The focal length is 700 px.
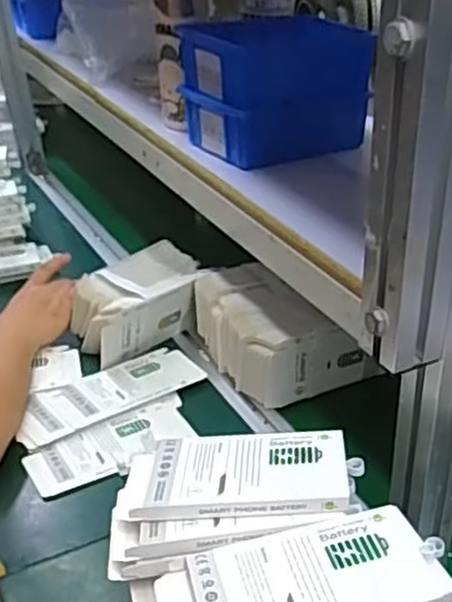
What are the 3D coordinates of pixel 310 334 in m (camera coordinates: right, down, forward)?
(0.096, 0.040, 0.787)

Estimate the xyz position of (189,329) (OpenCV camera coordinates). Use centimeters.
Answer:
(-4.4, 4.3, 96.2)

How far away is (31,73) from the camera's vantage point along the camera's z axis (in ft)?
4.647

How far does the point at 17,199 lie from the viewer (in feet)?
3.772

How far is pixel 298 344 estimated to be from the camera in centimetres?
77.8

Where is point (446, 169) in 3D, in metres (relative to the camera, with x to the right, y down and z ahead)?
(0.119, -0.068, 0.383)

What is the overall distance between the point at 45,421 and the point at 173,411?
13.6 centimetres

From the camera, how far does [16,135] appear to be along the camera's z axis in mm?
1492

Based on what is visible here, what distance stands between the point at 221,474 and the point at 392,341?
14.7 centimetres

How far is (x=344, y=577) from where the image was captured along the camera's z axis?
37.2 cm

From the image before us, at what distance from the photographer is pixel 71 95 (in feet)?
4.496

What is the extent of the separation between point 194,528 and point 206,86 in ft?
1.745

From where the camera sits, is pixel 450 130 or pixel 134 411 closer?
pixel 450 130

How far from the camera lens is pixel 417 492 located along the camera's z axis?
0.496 m

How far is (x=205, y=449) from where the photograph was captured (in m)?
0.496

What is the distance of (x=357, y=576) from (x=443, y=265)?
0.619ft

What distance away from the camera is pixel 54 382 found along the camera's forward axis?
2.841 feet

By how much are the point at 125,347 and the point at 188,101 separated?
0.956ft

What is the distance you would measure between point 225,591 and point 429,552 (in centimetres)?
12.3
